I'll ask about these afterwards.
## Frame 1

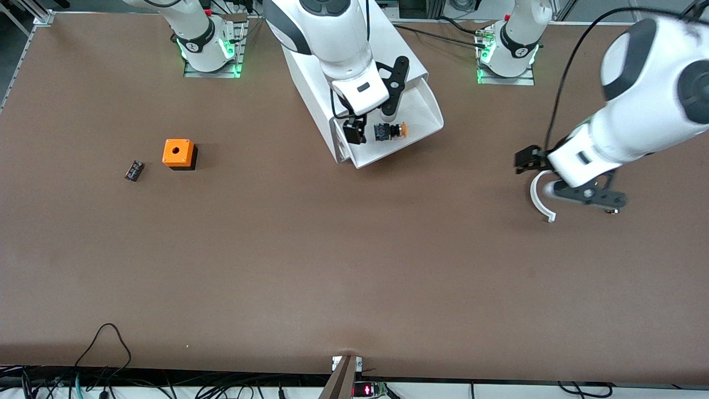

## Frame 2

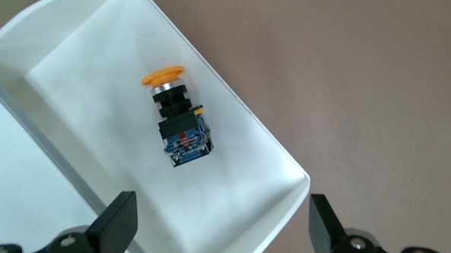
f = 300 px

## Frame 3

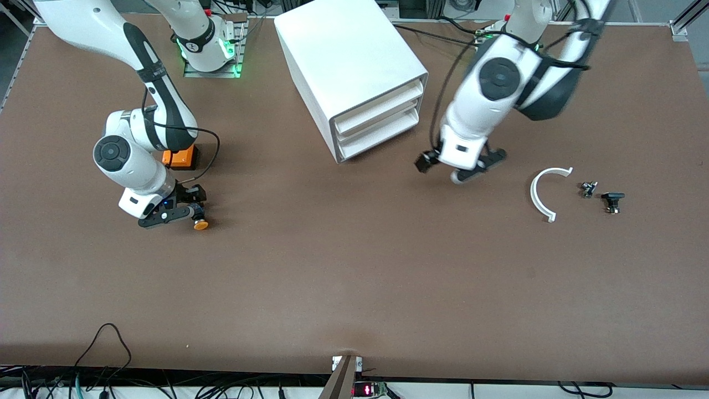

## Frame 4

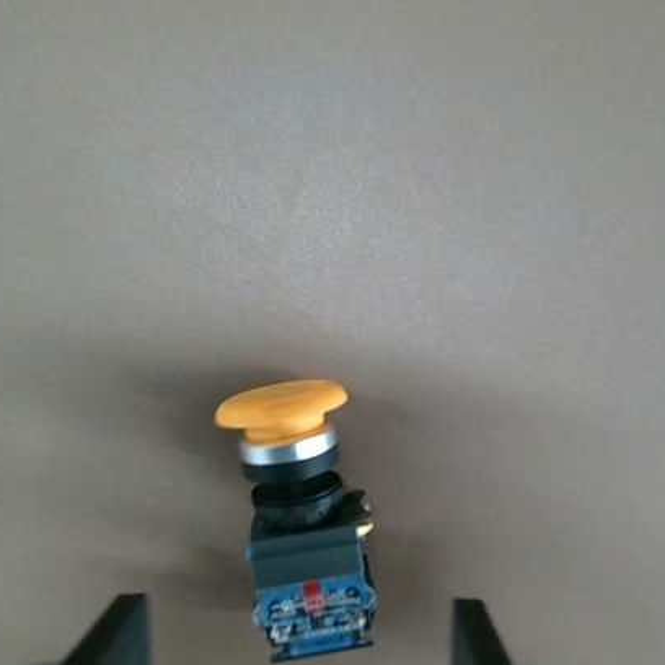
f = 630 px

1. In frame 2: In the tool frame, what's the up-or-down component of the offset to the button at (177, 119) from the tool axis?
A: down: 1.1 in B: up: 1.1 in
B
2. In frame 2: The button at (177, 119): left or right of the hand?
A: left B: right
A
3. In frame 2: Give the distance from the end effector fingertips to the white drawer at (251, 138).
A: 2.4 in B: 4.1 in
B
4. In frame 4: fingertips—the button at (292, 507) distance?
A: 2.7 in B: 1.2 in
B
